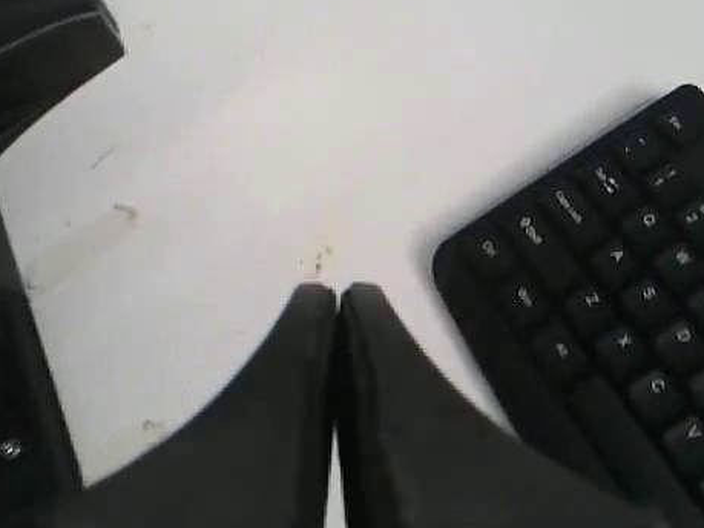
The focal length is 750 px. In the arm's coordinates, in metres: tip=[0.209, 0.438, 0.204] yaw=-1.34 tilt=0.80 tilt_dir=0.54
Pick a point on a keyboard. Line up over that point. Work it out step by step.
Keyboard: pixel (632, 300)
Going straight down, the gripper lands at: (479, 443)
Offset right in the picture ≈ 0.065 m
Offset up in the picture ≈ 0.052 m
Picture right, in the arm's axes = (cos(yaw), sin(yaw)) = (cos(-1.34), sin(-1.34)) = (0.229, -0.973)
Picture up, in the arm's axes = (-sin(yaw), cos(yaw)) = (0.973, 0.229)
Move = offset right × picture right + offset up × picture up = 0.065 × (0.229, -0.973) + 0.052 × (0.973, 0.229) = (0.065, -0.051) m
Target = tip + move = (0.209, 0.438) + (0.065, -0.051) = (0.274, 0.387) m
Distance to move = √(0.065² + (-0.051)²) = 0.083 m
Lined up to begin with (within 0.02 m)? 0.083 ≥ 0.02, so no
